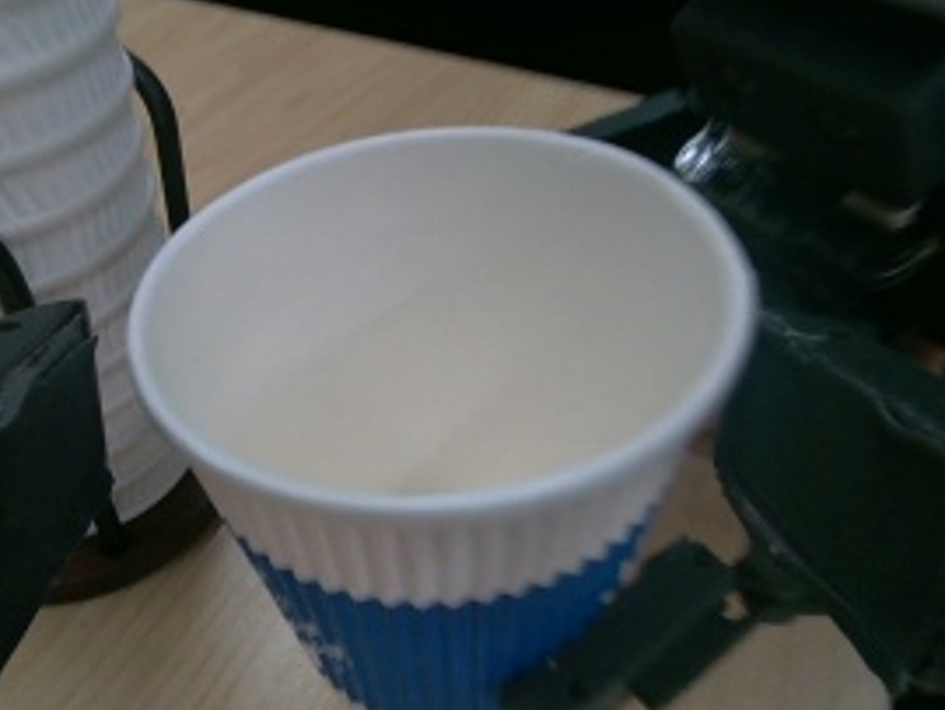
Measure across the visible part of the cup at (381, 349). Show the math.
Actual span ≈ 7.7 cm
Edges: (196, 218), (642, 533)
Span in the image = √((642 - 196)² + (533 - 218)²) = 546 px
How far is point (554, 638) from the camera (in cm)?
11.0
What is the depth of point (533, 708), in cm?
11.1
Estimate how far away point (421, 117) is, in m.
0.45
